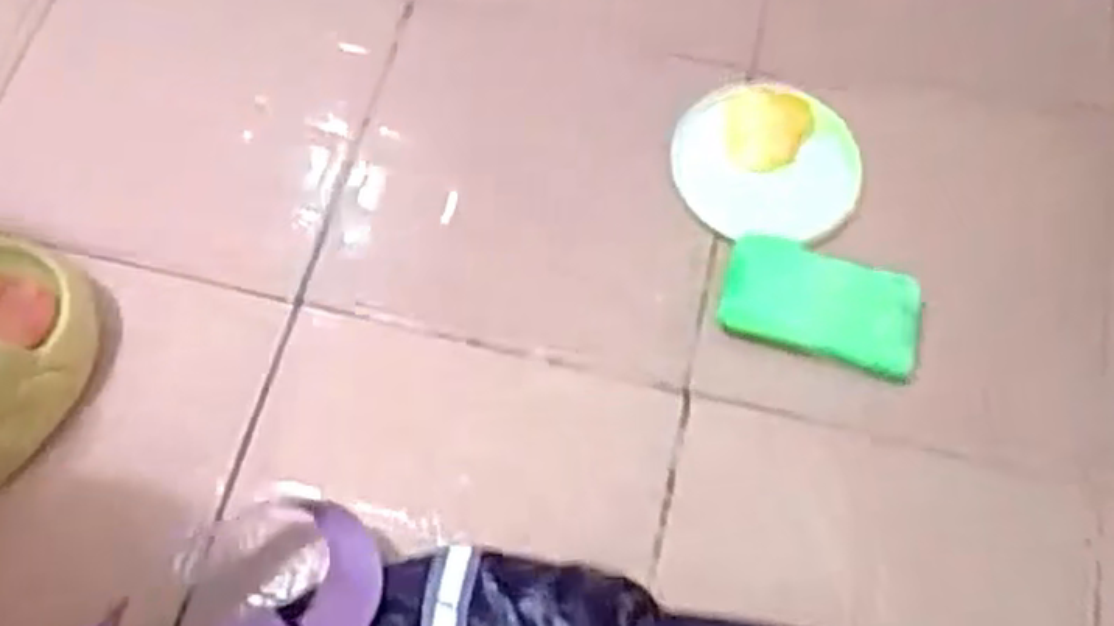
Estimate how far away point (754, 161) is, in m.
0.571
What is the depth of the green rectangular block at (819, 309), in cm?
53.4
